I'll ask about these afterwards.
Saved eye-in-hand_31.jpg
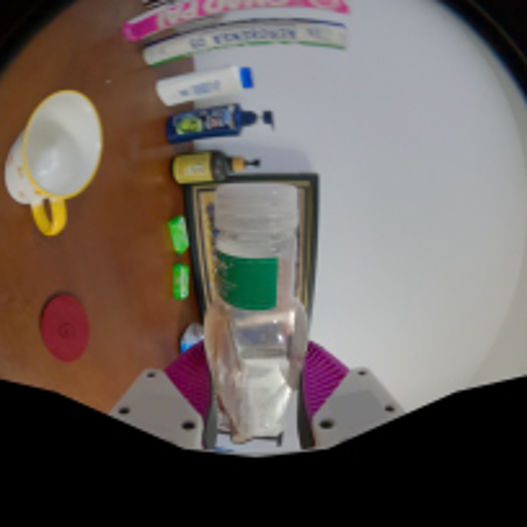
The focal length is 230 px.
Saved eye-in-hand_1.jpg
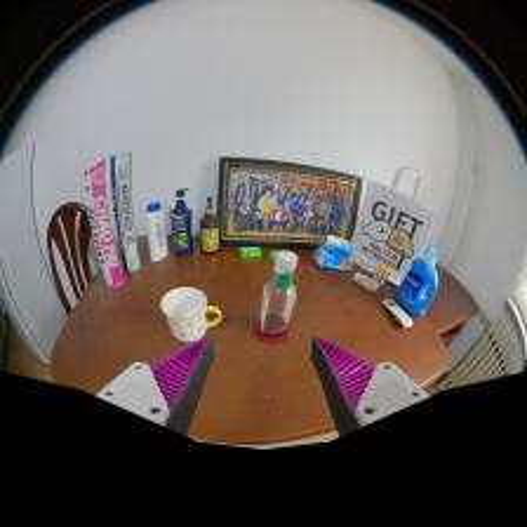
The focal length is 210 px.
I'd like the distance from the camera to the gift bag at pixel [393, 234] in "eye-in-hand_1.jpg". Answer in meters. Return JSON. {"result_m": 0.650}
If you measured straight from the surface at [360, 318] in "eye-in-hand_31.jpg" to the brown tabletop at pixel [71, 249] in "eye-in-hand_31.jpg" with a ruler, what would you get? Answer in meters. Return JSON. {"result_m": 0.833}
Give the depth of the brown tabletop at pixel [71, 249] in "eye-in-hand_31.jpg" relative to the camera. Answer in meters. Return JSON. {"result_m": 0.203}
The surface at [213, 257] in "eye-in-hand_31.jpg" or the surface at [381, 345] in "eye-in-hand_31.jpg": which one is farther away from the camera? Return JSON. {"result": "surface at [381, 345] in \"eye-in-hand_31.jpg\""}
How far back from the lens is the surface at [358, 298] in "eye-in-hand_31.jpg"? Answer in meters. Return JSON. {"result_m": 0.715}
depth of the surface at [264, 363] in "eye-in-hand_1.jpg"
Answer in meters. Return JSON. {"result_m": 0.392}
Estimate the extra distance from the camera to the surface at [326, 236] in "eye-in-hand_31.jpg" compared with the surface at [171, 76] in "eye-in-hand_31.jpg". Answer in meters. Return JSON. {"result_m": 0.289}
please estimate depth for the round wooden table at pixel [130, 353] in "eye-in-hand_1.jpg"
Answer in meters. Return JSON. {"result_m": 0.344}
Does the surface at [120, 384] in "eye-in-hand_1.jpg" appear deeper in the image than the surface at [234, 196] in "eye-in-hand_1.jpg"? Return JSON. {"result": false}
